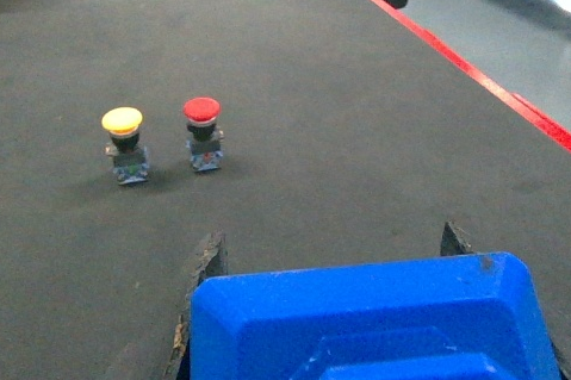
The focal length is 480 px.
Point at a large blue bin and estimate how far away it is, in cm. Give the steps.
Location: (427, 337)
Opposite edges: (191, 335), (547, 335)
Size in the image = 547 - 191 = 356 px
True size ≈ 4.8 cm
Distance from the camera = focal length × true size / size in the image = 480 × 4.8 / 356 = 6.5 cm
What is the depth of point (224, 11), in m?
0.98
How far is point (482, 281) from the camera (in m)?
0.06
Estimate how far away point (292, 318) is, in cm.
5.9
